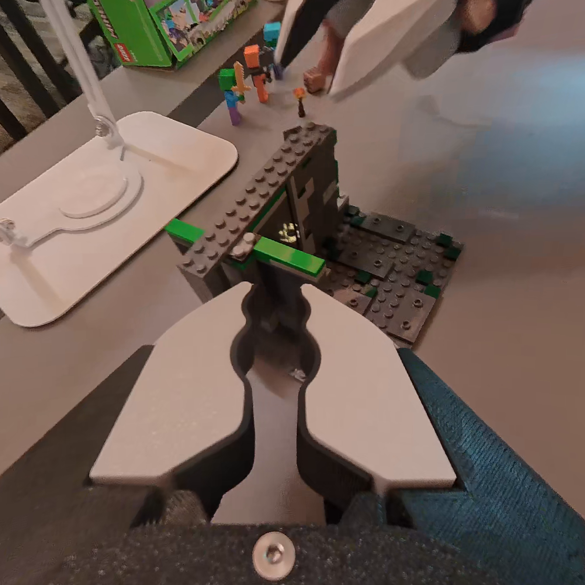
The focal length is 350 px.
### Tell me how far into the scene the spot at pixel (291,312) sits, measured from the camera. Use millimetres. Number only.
187

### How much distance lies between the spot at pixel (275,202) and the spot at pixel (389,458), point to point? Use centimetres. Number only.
13.3

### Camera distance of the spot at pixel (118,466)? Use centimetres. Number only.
6.1

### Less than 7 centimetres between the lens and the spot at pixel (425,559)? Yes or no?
Yes

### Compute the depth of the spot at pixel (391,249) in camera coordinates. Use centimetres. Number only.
23.5

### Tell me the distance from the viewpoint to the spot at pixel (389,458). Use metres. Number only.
0.066

